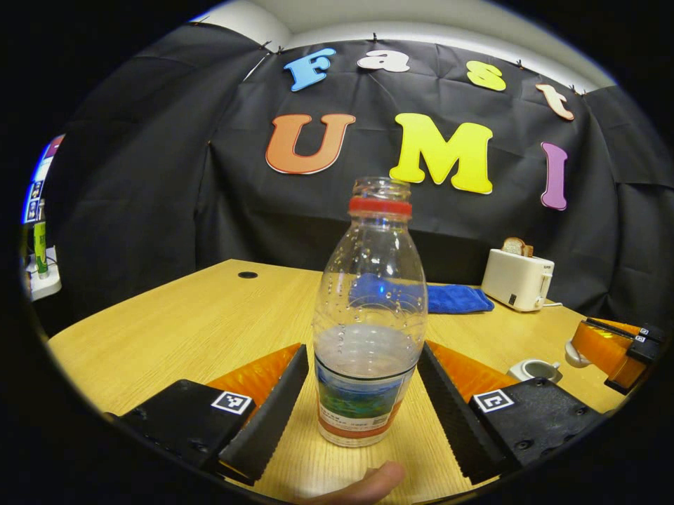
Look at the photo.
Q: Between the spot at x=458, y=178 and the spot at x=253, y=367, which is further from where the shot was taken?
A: I'd go with the spot at x=458, y=178.
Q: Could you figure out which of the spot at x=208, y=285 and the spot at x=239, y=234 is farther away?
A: The spot at x=239, y=234 lies farther out.
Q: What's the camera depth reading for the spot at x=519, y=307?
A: About 16.0 inches from the camera.
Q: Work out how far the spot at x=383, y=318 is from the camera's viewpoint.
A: Maybe 3.9 inches.
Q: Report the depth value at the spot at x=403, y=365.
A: About 4.0 inches.
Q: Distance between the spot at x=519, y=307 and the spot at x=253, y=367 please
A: I get 23.0 inches.
